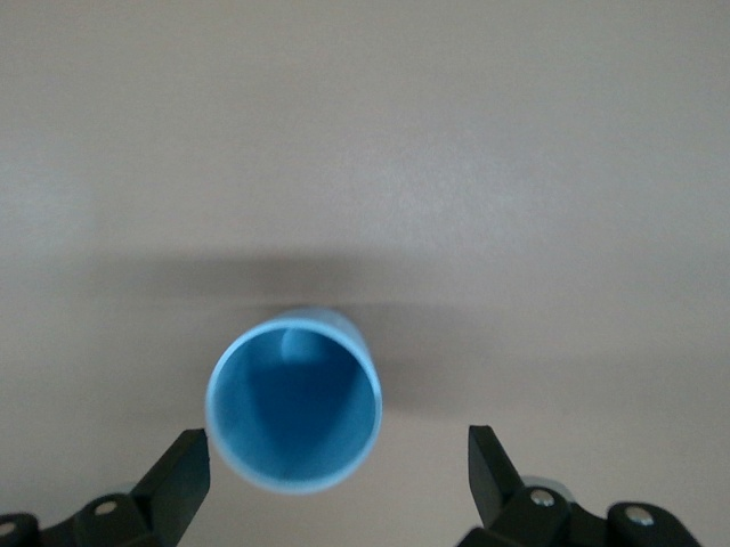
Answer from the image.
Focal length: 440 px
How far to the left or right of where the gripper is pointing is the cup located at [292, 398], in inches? Left: 1.4 inches.
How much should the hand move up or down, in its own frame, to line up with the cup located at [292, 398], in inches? Down: 1.3 inches.
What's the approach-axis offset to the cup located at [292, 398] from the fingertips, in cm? Roughly 11.5 centimetres.
